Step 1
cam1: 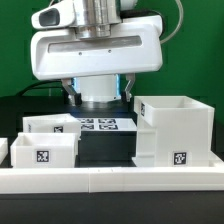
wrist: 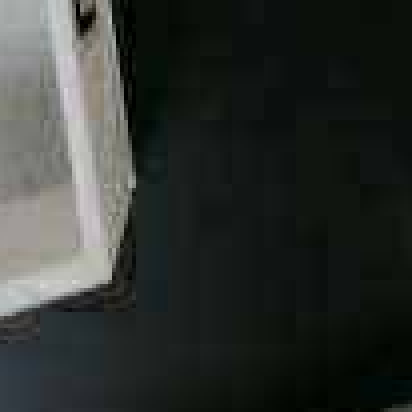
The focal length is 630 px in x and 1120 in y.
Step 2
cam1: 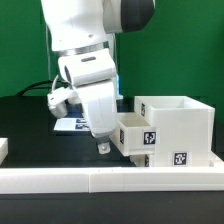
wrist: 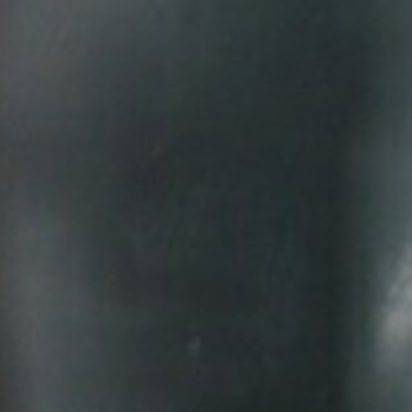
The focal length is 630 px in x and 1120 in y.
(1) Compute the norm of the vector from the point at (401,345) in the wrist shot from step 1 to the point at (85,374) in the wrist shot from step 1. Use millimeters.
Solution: 102 mm
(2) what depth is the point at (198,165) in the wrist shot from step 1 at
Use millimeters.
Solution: The depth is 195 mm.
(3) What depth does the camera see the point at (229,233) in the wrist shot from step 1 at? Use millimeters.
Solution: I'd estimate 198 mm.
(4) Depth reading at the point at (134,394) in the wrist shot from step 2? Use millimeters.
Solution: Maybe 134 mm.
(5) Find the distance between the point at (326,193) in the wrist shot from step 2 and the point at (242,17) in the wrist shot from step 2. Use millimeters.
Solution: Best guess: 25 mm.
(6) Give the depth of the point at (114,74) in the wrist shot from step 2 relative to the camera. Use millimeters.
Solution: Its depth is about 112 mm.
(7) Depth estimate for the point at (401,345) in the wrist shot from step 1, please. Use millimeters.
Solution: It's about 203 mm away.
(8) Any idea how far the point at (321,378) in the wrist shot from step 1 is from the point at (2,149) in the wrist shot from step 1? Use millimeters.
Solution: Looks like 106 mm.
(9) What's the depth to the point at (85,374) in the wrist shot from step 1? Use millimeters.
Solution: Roughly 208 mm.
